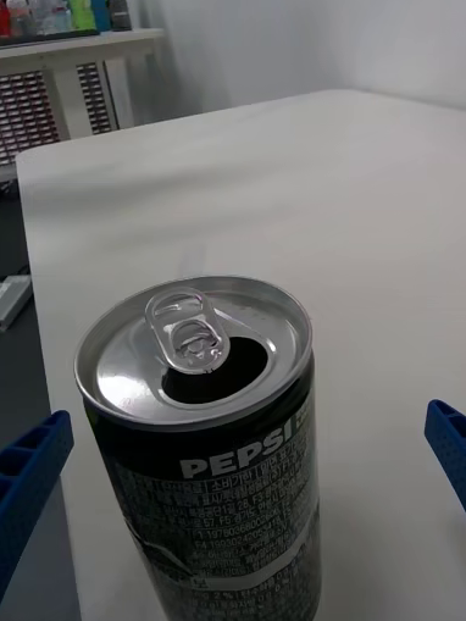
[INFO] dark can position in the image: (x=209, y=464)
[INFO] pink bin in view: no
[INFO] pixel (x=416, y=441) z-depth: 20.2 cm
